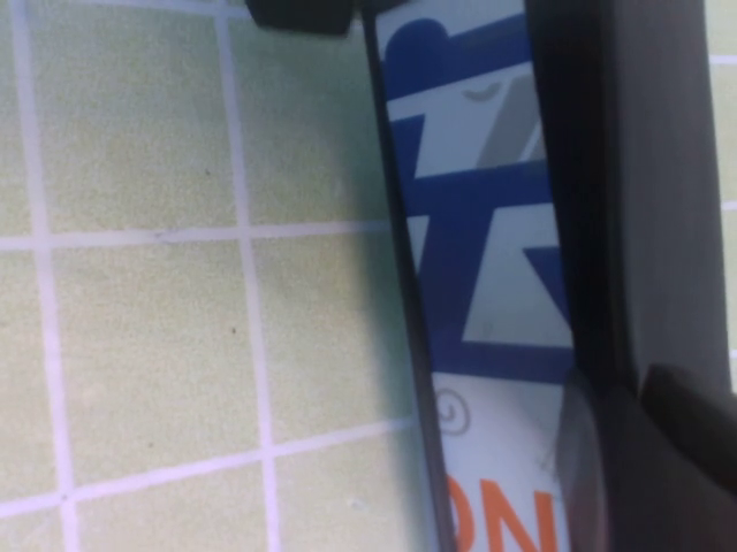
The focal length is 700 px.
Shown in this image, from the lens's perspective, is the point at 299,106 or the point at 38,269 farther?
the point at 299,106

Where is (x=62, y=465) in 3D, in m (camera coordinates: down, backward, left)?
(0.034, -0.136, 0.059)

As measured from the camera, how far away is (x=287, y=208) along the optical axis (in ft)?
0.528

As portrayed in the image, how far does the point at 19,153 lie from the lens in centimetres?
13.5

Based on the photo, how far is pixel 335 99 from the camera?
16.9cm

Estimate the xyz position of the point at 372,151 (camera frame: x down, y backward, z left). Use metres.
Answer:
(-0.035, -0.173, -0.002)

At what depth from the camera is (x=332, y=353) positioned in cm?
16.5

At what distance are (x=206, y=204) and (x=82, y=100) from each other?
0.031 metres

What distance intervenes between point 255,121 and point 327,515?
92 mm

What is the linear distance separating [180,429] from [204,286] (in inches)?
1.20

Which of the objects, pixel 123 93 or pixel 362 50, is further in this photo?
pixel 362 50

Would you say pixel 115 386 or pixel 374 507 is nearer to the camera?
pixel 115 386

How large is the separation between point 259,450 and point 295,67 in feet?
0.291

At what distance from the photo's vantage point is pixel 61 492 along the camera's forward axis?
0.446ft

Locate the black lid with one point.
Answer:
[645,174]

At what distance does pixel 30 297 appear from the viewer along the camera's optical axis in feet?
0.442

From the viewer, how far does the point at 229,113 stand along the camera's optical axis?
0.510 ft

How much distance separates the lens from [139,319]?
14.4cm
